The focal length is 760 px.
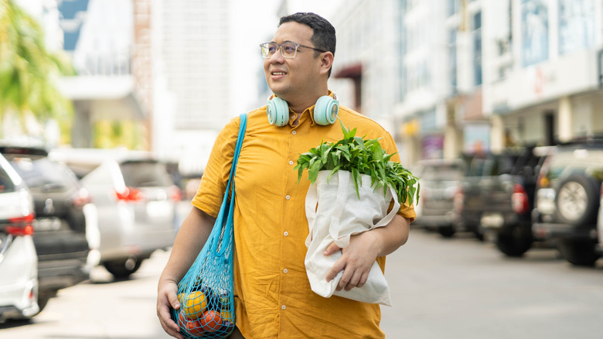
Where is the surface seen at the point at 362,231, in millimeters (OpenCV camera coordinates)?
(185, 187, 2279)

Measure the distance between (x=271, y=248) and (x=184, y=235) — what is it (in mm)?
403

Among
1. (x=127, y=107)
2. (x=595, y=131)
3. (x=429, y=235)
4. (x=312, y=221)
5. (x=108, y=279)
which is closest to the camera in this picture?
(x=312, y=221)

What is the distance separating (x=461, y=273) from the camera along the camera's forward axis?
1162cm

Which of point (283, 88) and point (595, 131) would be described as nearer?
point (283, 88)

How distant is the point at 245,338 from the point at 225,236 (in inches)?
13.7

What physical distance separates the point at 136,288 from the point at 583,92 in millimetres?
16728

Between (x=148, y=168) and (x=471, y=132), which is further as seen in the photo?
(x=471, y=132)

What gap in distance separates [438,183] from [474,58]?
15540mm

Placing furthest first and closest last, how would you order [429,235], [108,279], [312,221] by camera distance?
[429,235] > [108,279] > [312,221]

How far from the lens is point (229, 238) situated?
103 inches

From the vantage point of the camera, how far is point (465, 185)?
16.2 metres

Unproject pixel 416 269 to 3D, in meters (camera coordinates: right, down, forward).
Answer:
(1.85, 1.62, 12.27)

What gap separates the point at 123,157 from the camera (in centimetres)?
1130

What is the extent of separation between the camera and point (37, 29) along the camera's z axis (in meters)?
21.6

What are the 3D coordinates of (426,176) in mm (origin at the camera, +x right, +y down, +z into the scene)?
(3313, 195, 20141)

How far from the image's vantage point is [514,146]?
28750mm

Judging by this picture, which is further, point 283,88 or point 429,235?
point 429,235

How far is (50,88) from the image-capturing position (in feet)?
75.5

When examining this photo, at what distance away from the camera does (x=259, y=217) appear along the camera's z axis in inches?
99.1

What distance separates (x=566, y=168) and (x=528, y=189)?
6.20 ft

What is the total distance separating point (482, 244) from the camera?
17.4 m

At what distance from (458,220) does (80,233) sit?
10.4 m
